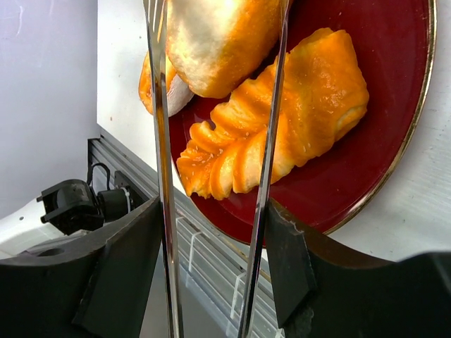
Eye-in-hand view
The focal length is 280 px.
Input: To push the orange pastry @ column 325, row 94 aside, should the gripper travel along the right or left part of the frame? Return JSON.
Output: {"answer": "right"}
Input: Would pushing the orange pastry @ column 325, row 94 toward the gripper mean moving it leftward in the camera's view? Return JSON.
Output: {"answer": "yes"}
